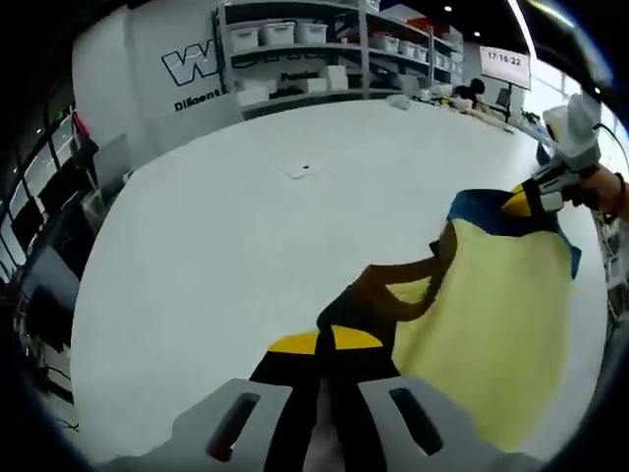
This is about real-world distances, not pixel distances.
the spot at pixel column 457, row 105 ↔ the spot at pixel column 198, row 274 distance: 59.6 inches
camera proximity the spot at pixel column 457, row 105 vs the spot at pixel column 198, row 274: The spot at pixel column 198, row 274
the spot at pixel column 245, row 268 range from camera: 7.6 inches
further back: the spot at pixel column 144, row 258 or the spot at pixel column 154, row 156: The spot at pixel column 154, row 156
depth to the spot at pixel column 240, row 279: 7.2 inches
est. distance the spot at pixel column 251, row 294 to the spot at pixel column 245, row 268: 1.2 inches
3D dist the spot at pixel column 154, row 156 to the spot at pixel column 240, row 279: 33.4 inches
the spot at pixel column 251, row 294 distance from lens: 6.8 inches
